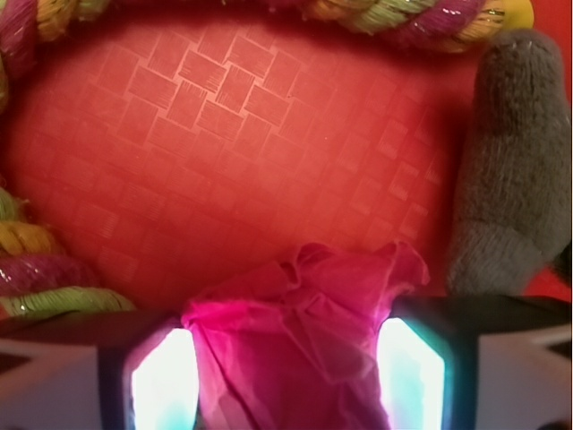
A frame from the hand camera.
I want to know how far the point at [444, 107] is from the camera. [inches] 2.7
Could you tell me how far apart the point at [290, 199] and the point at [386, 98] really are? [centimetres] 3.2
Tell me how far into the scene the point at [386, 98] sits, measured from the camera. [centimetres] 6.5
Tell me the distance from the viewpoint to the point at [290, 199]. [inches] 2.5
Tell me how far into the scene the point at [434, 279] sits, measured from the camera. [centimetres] 7.4
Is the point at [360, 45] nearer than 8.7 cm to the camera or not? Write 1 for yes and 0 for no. 1
